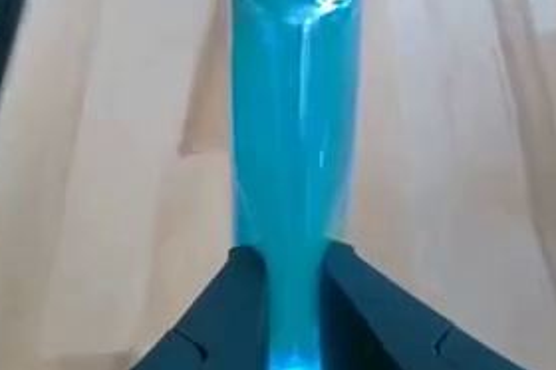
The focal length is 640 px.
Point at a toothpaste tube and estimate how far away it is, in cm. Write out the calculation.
Position in the image: (292, 156)
Edges: (231, 124), (354, 124)
Apparent size = 354 - 231 = 123 px
Actual size ≈ 2.0 cm
Depth = focal length × actual size / apparent size = 640 × 2.0 / 123 = 10.4 cm
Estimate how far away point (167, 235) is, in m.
0.219
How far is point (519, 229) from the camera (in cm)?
17.0
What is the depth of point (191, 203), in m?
0.221
